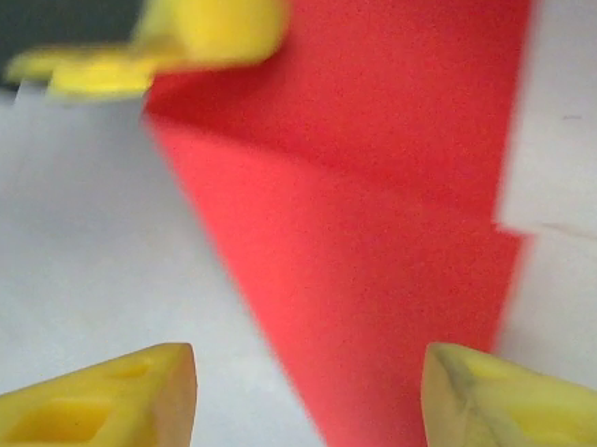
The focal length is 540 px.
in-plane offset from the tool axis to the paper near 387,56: Right: 22 mm, up: 35 mm.
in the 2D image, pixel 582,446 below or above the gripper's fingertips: Below.
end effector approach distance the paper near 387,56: 83 mm.
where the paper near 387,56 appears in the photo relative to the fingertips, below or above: Above.
